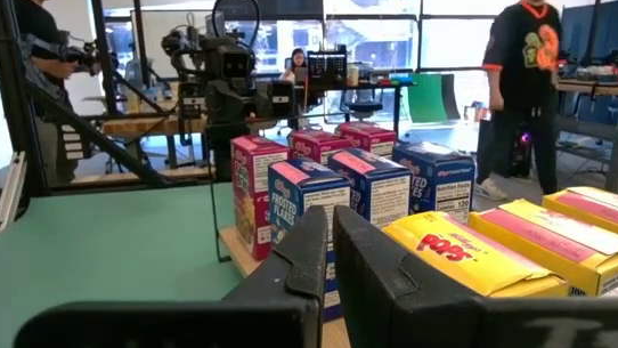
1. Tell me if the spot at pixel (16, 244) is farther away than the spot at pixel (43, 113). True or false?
false
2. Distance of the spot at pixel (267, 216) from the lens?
approx. 38.5 cm
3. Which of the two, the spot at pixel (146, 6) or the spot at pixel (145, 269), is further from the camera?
the spot at pixel (146, 6)
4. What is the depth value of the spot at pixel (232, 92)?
approx. 53.1 cm
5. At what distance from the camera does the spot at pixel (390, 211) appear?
approx. 29.3 cm
